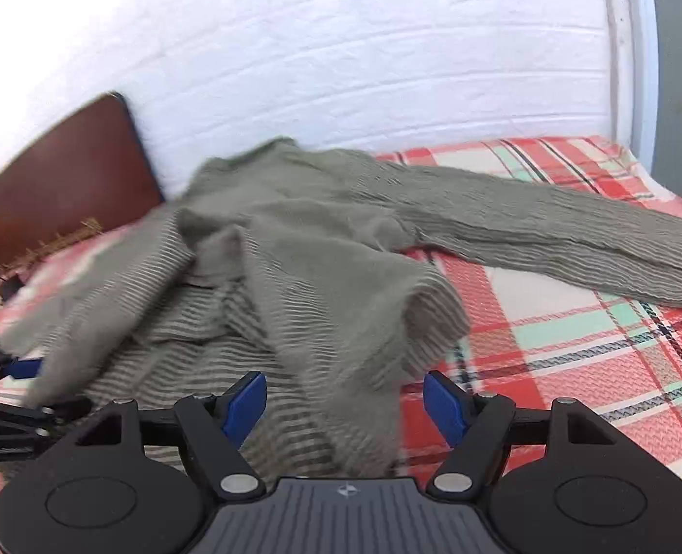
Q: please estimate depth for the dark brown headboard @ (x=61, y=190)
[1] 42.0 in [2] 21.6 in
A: 2
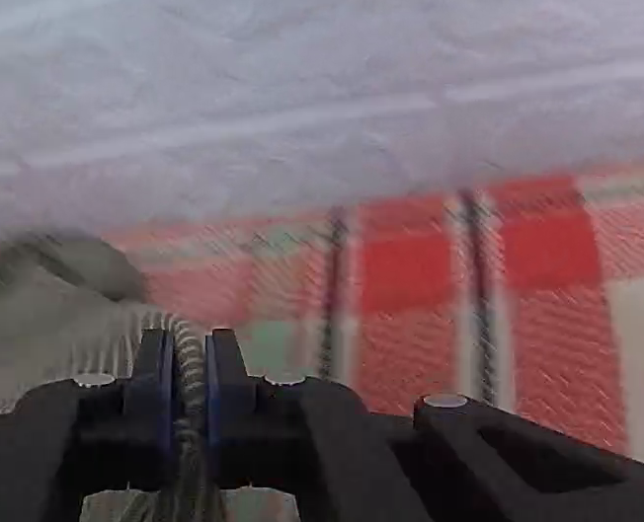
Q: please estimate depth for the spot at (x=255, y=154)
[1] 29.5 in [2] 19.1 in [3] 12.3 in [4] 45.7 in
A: 3
